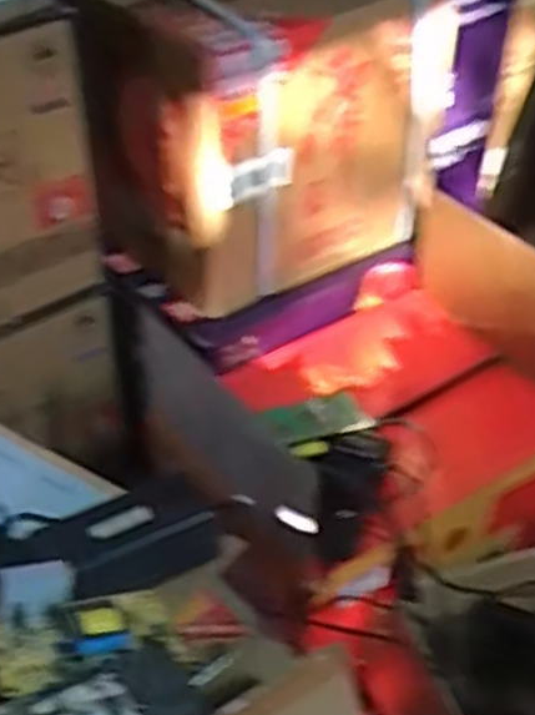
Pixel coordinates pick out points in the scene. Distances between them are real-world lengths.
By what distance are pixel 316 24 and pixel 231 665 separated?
0.592 m

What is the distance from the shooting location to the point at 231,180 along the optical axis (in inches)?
39.46

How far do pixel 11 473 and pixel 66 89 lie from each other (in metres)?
0.374

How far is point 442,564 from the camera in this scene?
0.967 metres

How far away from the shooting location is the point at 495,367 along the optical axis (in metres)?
1.089

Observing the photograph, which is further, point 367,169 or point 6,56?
point 367,169

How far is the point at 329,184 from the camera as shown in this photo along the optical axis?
1077 mm

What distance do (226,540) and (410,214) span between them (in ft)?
1.616

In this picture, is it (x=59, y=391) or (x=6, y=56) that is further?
(x=59, y=391)

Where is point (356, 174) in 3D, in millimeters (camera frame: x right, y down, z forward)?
(94, -193, 1092)

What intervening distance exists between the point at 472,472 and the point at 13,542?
0.444 meters

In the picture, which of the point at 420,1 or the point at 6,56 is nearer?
the point at 6,56

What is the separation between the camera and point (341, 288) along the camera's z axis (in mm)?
1152

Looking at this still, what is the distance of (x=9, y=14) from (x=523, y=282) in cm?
55.8

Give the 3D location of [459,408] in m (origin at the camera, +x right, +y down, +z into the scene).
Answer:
(0.200, 0.056, 1.038)

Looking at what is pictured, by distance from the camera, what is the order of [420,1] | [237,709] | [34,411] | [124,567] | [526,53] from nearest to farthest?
[237,709], [124,567], [420,1], [34,411], [526,53]

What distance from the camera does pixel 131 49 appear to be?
3.241 feet

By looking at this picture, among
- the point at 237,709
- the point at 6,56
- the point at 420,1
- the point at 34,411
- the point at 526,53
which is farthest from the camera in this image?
the point at 526,53

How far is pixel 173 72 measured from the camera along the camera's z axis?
100.1 centimetres

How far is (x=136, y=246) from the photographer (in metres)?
1.124

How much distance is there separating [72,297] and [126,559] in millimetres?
422

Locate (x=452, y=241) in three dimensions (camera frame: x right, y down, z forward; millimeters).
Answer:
(195, -119, 1075)

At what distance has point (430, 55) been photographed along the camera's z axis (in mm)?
1075
